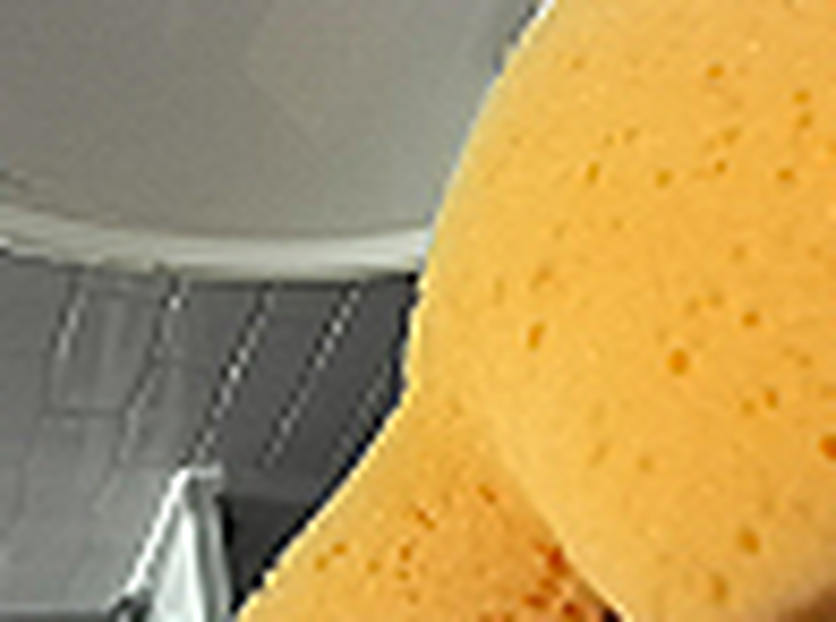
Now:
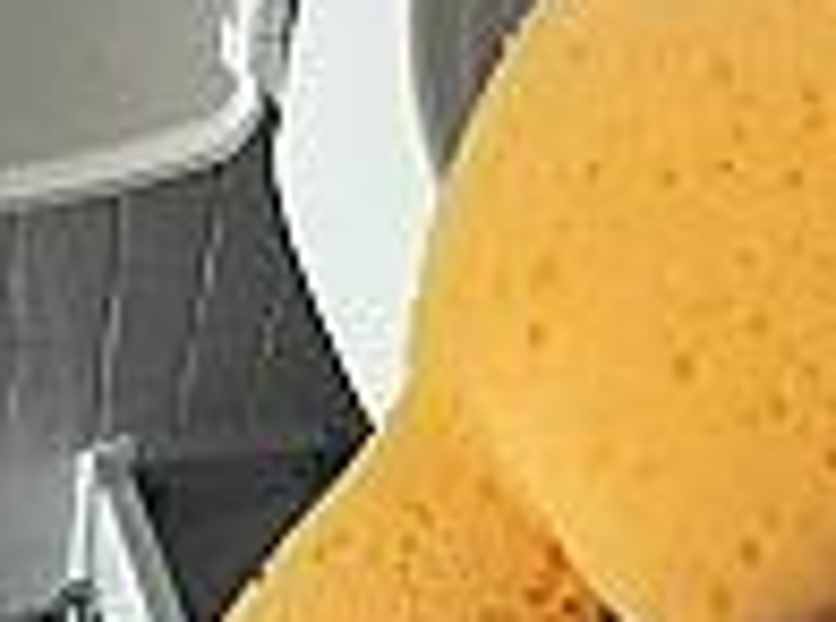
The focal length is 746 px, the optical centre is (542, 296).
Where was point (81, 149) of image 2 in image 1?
[320, 237]
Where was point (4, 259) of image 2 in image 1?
[172, 285]
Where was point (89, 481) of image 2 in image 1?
[177, 501]
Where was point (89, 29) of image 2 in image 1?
[359, 143]
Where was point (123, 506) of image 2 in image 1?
[202, 531]
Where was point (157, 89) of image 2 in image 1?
[397, 199]
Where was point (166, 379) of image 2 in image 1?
[269, 419]
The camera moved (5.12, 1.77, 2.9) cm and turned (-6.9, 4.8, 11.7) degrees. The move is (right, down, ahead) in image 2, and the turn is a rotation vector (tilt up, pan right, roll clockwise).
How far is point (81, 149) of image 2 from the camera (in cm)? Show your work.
Same point in image 1: (320, 237)
Lens distortion: small
Without the rotation = (320, 237) rotated by (6.9, -4.8, -11.7) degrees = (230, 198)
Parallax in x = 230 - 81 = 149 px
Pixels from centre = 230 - 542 = -312 px
Depth = (focal length · move right - pixels from centre · move ahead) / parallax = (746 · 5.12 - (-312) · 2.9) / 149 = (3819.52 - (-904.8)) / 149 = 4724.32 / 149 = 31.7 cm
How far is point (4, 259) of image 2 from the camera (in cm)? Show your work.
Same point in image 1: (172, 285)
Lens distortion: small
Without the rotation = (172, 285) rotated by (6.9, -4.8, -11.7) degrees = (86, 279)
Parallax in x = 86 - 4 = 82 px
Pixels from centre = 86 - 542 = -456 px
Depth = (focal length · move right - pixels from centre · move ahead) / parallax = (746 · 5.12 - (-456) · 2.9) / 82 = (3819.52 - (-1322.4)) / 82 = 5141.92 / 82 = 62.7 cm
